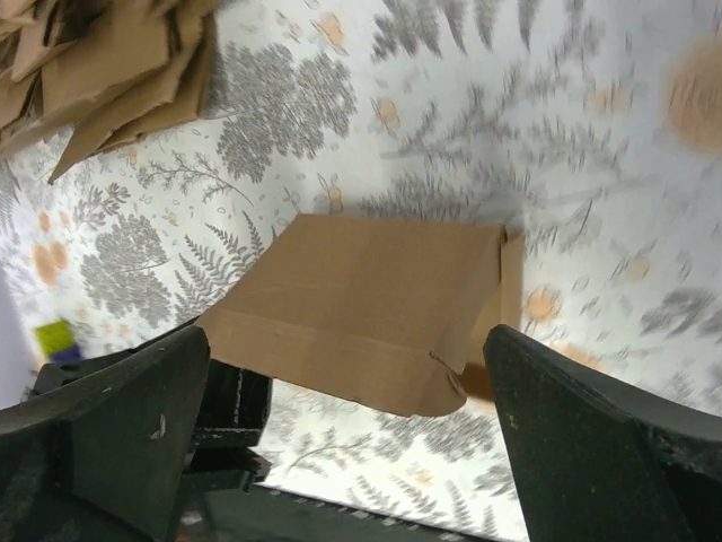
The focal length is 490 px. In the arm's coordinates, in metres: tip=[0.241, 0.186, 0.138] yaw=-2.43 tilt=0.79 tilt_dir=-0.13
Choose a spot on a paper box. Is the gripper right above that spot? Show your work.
Paper box: at (345, 316)
Spot straight below the gripper: (450, 270)
Offset right in the picture ≈ -0.033 m
Offset up in the picture ≈ -0.019 m
Picture right, in the arm's axes = (cos(yaw), sin(yaw)) = (cos(-2.43), sin(-2.43)) = (-0.757, -0.653)
Picture up, in the arm's axes = (-sin(yaw), cos(yaw)) = (0.653, -0.757)
Move = offset right * picture right + offset up * picture up = -0.033 * (-0.757, -0.653) + (-0.019) * (0.653, -0.757) = (0.013, 0.036) m
Goal = tip + move = (0.241, 0.186) + (0.013, 0.036) = (0.254, 0.222) m
Distance to move = sqrt(0.013^2 + 0.036^2) = 0.038 m
Lined up (within 0.02 m)? 0.038 >= 0.02, so no
